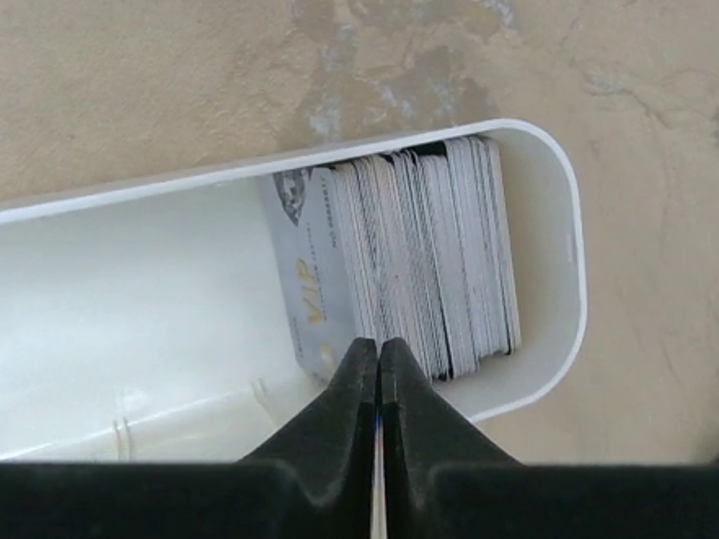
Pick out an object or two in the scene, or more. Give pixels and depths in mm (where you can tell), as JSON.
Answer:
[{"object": "credit cards", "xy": [414, 261], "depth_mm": 230}, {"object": "long white tray", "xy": [563, 274]}]

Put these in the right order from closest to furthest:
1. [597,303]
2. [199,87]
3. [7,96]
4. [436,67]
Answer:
[7,96]
[199,87]
[436,67]
[597,303]

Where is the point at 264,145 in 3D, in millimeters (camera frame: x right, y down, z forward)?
(-38, -50, 261)

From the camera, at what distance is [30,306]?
0.236 meters

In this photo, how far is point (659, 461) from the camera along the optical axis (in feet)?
1.243

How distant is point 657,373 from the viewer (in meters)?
0.367

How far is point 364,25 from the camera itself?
269 mm

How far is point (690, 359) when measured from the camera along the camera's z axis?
0.377 meters

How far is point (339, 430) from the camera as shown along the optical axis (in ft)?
0.294

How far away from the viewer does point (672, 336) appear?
367 mm

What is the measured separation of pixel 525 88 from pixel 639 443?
219 millimetres

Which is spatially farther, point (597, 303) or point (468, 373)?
point (597, 303)

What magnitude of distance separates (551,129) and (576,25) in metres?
0.052

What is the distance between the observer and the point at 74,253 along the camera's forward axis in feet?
0.783

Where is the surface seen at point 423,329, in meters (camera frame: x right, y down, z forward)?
(0.024, 0.022, 0.236)

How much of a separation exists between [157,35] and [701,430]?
377 millimetres

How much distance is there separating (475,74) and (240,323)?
0.153 metres
